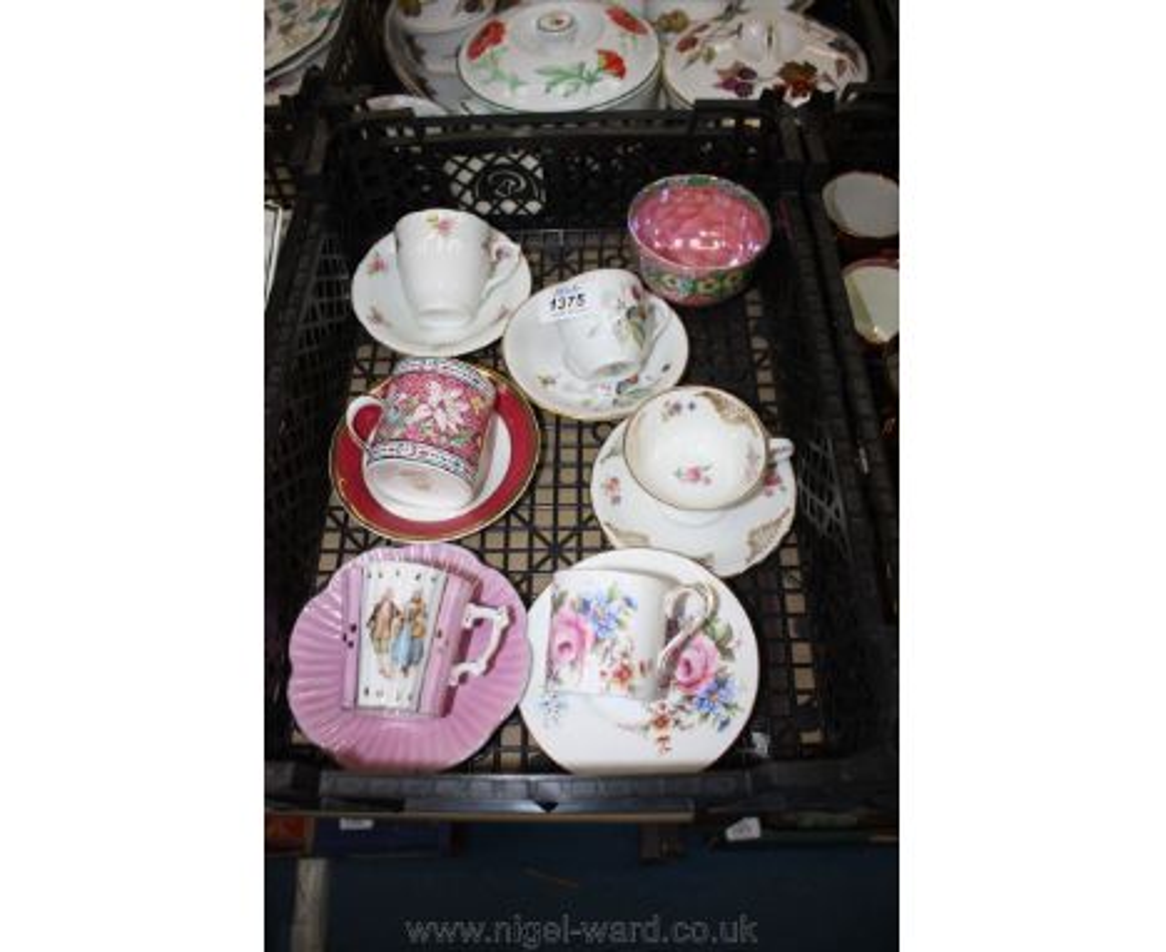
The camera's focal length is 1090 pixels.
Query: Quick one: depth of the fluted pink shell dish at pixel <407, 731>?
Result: 63.8 cm
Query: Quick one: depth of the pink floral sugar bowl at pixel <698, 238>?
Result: 79.1 cm
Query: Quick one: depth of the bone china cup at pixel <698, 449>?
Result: 72.8 cm
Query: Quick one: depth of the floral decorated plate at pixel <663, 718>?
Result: 65.2 cm
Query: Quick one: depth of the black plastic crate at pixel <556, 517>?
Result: 73.8 cm
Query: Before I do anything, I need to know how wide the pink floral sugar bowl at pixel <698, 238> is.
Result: 10.2 cm
